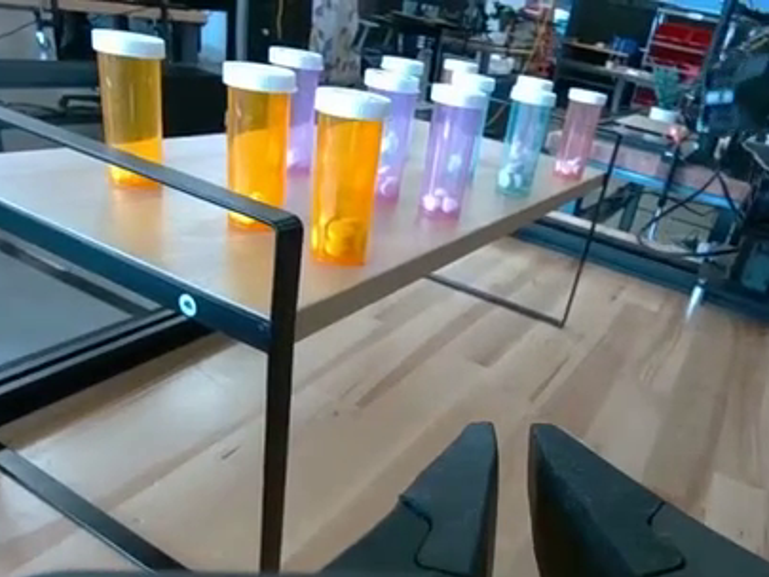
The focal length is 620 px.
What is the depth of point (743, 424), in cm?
47.9
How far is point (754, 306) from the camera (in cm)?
68.7
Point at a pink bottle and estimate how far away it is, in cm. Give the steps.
Location: (458, 103)
Edge pixels: (447, 215), (459, 88)
Apparent span = sqrt((459 - 447)^2 + (215 - 88)^2) = 128 px
Actual span ≈ 6.1 cm
Distance from the camera = focal length * actual span / apparent span = 620 * 6.1 / 128 = 29.5 cm
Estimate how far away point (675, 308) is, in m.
0.677
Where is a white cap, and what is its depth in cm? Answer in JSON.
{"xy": [126, 44], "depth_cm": 24.1}
